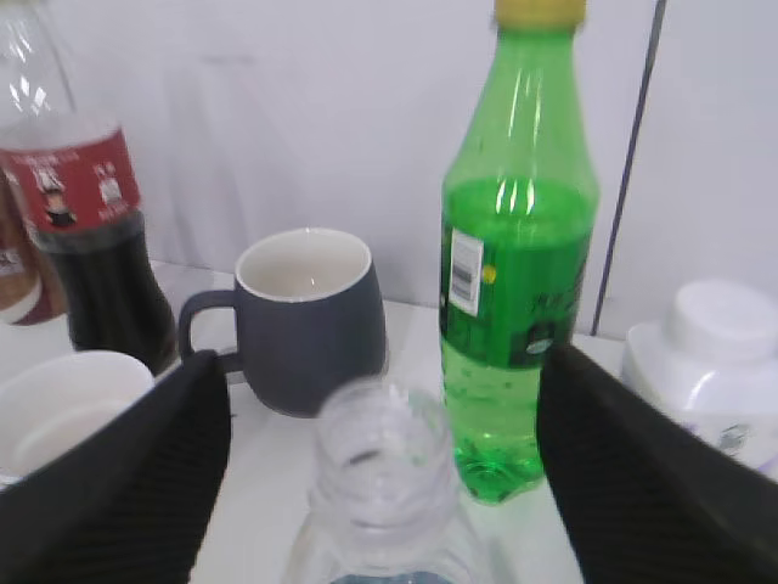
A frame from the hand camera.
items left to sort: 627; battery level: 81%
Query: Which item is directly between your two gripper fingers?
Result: The clear bottle with the white cap
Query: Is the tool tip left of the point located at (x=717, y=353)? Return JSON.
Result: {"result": true}
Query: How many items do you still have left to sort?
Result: 627 items
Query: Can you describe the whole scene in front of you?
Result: Several bottles and cups stand on a white surface against a pale wall, with a dark mug near the middle and a green bottle to its right. A white-capped bottle is close to the camera, between two blurry dark gripper fingers. More containers sit at the left and right edges of the view.
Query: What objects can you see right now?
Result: Bottles, a dark mug, a white cup or bowl, and white-capped containers
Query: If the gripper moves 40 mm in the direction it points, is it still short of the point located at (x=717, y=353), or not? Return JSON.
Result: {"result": true}
